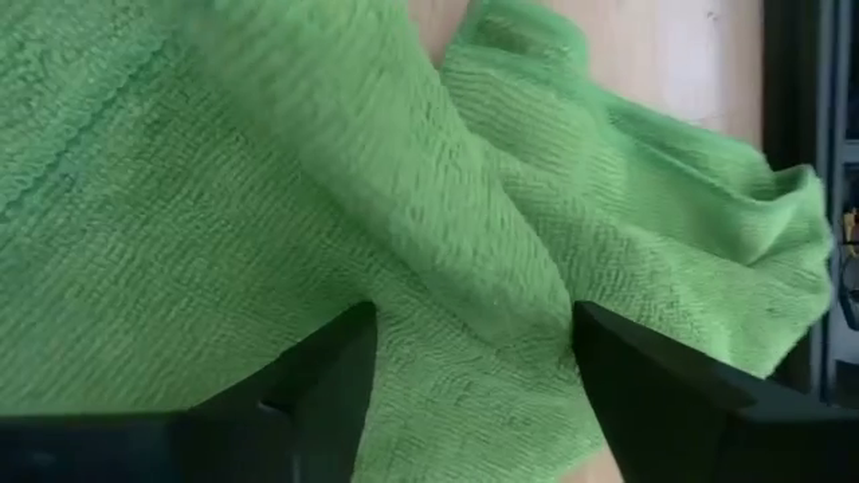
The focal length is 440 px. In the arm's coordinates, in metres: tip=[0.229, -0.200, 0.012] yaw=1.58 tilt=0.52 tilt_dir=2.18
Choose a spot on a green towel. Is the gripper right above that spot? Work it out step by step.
Green towel: pixel (261, 176)
Spot straight below the gripper: (473, 317)
Offset right in the picture ≈ -0.049 m
Offset up in the picture ≈ 0.033 m
Picture right, in the arm's axes = (cos(yaw), sin(yaw)) = (cos(1.58), sin(1.58)) = (-0.009, 1.000)
Picture up, in the arm's axes = (-sin(yaw), cos(yaw)) = (-1.000, -0.009)
Move = offset right · picture right + offset up · picture up = -0.049 · (-0.009, 1.000) + 0.033 · (-1.000, -0.009) = (-0.033, -0.049) m
Target = tip + move = (0.229, -0.200) + (-0.033, -0.049) = (0.196, -0.249) m
Length of the move = √((-0.033)² + (-0.049)²) = 0.059 m
Lined up (within 0.02 m)? 0.059 ≥ 0.02, so no
